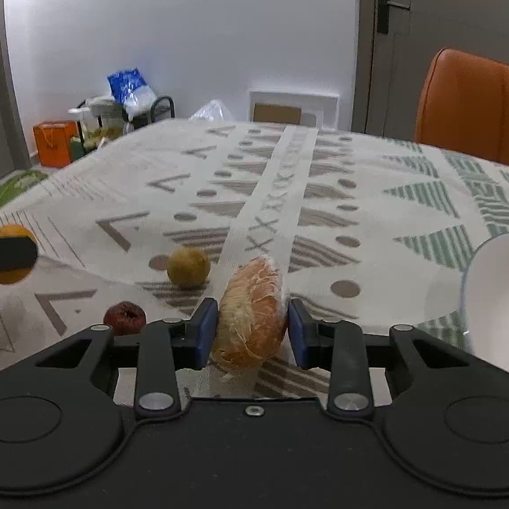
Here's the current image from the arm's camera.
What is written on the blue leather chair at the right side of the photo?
The chair at the right is orange-brown rather than blue, and no writing is visible on it.
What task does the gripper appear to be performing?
Grasping a peeled citrus segment
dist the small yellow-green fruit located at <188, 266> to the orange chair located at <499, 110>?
744 mm.
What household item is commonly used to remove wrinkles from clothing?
A clothes iron
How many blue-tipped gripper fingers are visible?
Two
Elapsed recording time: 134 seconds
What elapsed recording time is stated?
The stated elapsed recording time is 134 seconds.
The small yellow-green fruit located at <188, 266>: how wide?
27 mm.
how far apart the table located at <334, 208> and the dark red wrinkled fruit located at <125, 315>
188 mm.
